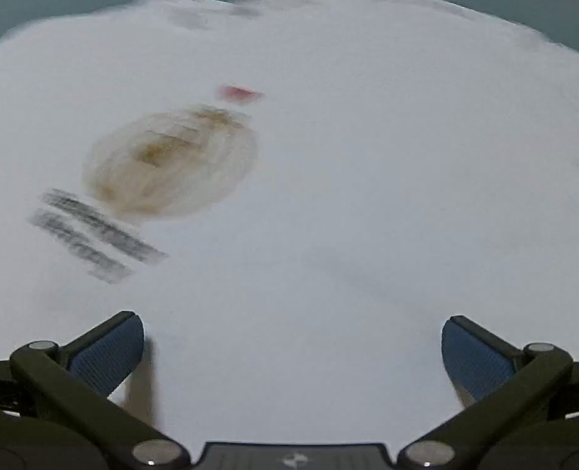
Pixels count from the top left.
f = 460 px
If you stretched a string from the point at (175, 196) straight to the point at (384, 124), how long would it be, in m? 0.107 m
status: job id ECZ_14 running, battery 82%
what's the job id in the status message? the job id is ECZ_14.
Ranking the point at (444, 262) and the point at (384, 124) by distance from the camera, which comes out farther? the point at (384, 124)
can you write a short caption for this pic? a gripper hovers over a white surface with some blurry printed markings on it.
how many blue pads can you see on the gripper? there are two blue pads.
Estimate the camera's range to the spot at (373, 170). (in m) 0.199 m
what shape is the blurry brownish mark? roughly round
